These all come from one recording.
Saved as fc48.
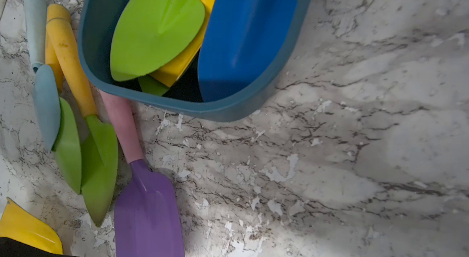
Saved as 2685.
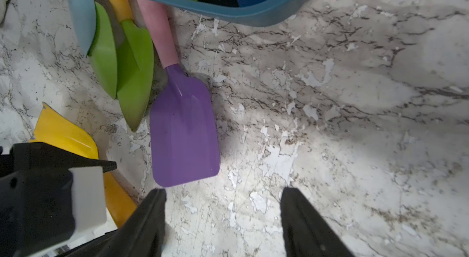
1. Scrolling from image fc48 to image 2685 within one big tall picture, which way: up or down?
down
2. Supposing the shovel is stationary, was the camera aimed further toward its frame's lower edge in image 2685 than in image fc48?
yes
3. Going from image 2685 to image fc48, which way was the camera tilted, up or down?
up
